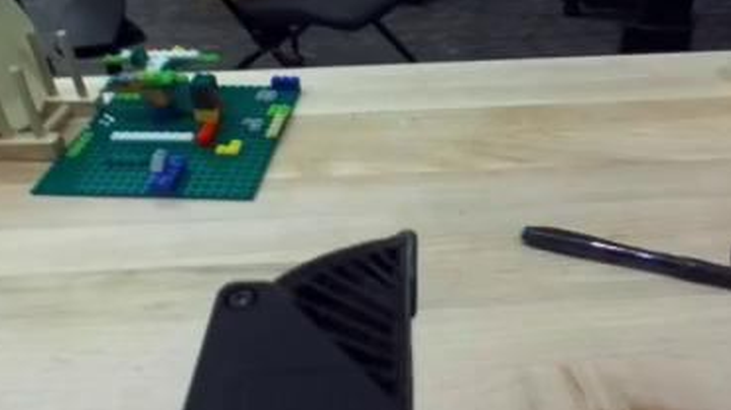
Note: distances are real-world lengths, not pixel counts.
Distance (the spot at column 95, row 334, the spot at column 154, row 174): 0.138 metres
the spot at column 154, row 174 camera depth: 0.516 metres
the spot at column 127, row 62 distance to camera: 0.591 metres
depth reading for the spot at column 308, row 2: 1.916 metres
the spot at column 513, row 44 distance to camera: 2.619 metres
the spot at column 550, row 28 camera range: 2.713 metres
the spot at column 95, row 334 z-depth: 0.413 metres
